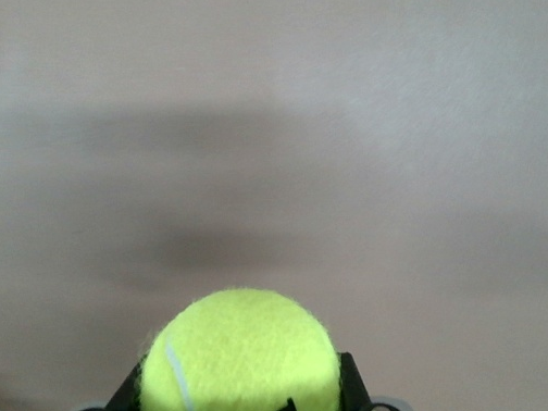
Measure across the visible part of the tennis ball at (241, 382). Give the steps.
Real size: about 5.6 cm
Edge pixels: (140, 382), (338, 382)
Apparent size = 338 - 140 = 198 px
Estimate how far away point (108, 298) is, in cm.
35.8
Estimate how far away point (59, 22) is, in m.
0.310
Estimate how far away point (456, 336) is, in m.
0.344
